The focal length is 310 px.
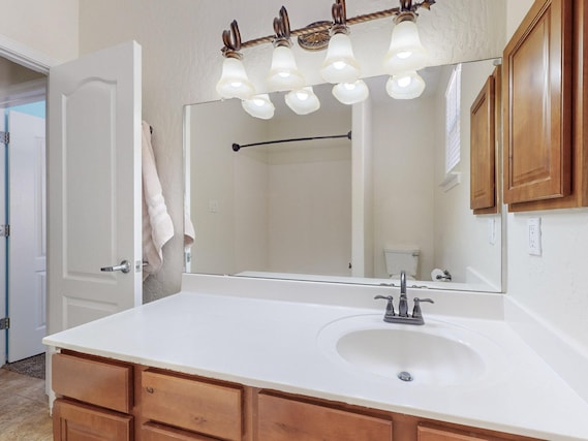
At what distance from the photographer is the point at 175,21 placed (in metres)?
1.61

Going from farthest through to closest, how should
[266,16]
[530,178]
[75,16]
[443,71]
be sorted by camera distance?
[75,16], [266,16], [443,71], [530,178]

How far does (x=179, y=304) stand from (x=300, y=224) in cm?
62

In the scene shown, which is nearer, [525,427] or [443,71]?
[525,427]

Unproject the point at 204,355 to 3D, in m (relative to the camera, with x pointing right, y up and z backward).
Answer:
(-0.24, -0.36, -0.83)

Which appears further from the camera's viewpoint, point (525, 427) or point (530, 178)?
point (530, 178)

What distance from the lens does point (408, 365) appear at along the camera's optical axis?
3.31 ft

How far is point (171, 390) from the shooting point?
82 cm

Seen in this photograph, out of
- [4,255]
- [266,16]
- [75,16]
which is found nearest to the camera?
[266,16]

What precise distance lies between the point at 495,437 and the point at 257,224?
44.3 inches

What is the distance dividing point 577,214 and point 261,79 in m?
1.28

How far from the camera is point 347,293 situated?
1.26 m

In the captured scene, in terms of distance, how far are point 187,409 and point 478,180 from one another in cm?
120

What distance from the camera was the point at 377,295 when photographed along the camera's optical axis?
118cm

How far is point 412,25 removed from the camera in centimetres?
112

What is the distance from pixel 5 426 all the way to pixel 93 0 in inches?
95.1

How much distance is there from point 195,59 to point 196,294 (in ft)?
3.82

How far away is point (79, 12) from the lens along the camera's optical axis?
1.86m

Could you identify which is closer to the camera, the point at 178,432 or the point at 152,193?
the point at 178,432

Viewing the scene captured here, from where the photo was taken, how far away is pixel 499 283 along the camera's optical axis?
3.62 feet

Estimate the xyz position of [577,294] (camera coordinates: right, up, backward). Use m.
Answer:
(0.61, -0.16, -0.66)

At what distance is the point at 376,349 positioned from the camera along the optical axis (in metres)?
1.04

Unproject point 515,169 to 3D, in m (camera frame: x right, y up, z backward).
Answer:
(0.65, 0.15, -0.91)
